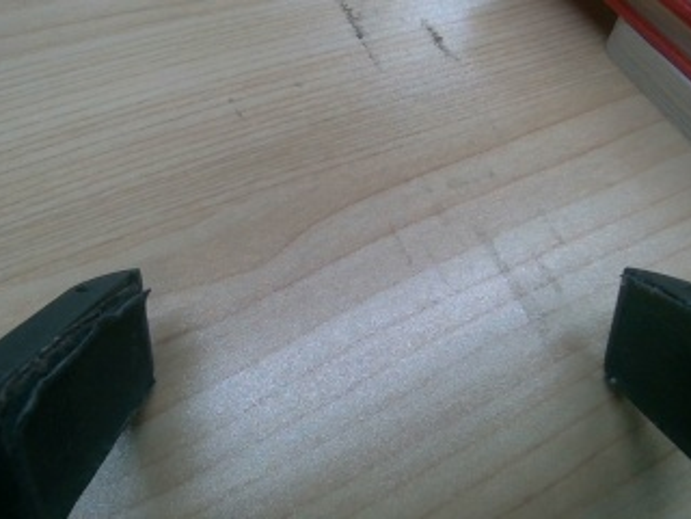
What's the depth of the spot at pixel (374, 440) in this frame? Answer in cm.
9.3 centimeters

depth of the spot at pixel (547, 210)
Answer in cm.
11.6 centimeters

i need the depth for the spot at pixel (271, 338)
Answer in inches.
4.0 inches

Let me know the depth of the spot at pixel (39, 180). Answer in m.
0.118 meters

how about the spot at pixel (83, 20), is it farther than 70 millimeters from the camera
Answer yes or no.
Yes

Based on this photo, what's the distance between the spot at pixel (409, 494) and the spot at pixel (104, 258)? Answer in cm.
8.4 centimeters

